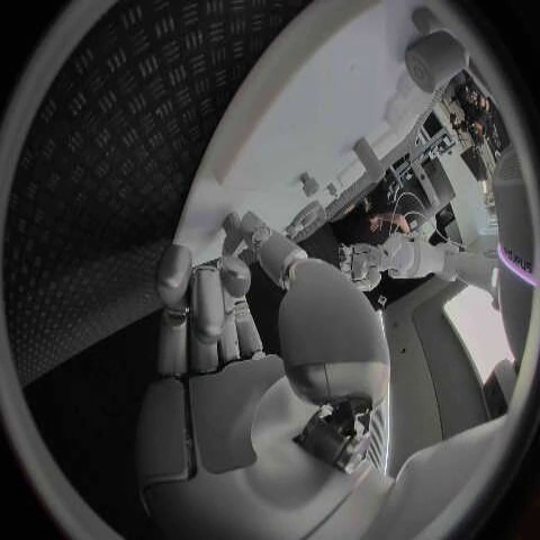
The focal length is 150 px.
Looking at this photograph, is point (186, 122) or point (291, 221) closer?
point (186, 122)

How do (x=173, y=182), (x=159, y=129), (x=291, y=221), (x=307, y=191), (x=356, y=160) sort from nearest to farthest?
(x=159, y=129)
(x=173, y=182)
(x=307, y=191)
(x=356, y=160)
(x=291, y=221)

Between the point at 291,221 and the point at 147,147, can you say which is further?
the point at 291,221

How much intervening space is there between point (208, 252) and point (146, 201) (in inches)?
4.31

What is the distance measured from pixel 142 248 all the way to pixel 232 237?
0.072 metres

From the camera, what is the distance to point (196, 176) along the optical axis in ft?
0.243

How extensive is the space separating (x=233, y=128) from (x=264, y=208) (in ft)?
0.358

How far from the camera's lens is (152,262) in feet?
0.363

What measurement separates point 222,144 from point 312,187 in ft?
0.256

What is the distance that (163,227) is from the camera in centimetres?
9.0

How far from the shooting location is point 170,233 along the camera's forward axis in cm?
10.0

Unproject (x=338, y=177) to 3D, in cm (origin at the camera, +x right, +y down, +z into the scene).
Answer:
(11.8, -11.9, 21.4)

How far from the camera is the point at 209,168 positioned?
0.238 feet

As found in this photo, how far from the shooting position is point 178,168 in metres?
0.062

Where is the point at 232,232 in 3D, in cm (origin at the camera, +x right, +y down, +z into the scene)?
(-2.8, -2.4, 12.4)

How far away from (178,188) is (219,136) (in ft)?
0.112

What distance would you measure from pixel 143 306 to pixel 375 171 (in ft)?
1.005

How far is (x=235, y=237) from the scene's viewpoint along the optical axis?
0.122 metres

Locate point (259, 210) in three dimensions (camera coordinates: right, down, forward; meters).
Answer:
(-0.007, -0.050, 0.159)

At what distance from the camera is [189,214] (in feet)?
0.309

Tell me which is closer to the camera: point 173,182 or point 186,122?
point 186,122

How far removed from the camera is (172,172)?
0.202 feet

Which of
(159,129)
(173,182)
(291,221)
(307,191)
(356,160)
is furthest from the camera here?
(291,221)
